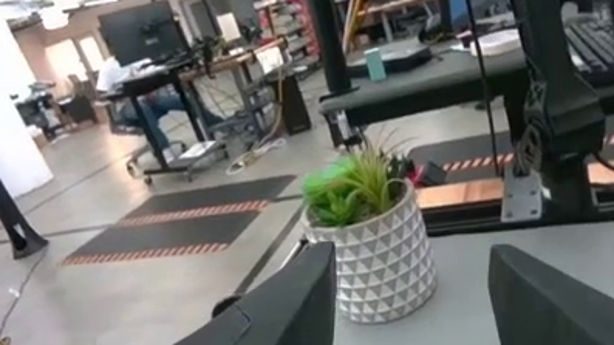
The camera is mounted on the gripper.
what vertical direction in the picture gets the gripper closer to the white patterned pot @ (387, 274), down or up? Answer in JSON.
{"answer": "down"}
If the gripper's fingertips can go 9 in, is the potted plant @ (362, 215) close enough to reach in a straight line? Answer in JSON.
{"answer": false}
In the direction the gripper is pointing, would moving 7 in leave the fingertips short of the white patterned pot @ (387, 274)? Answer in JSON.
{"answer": true}
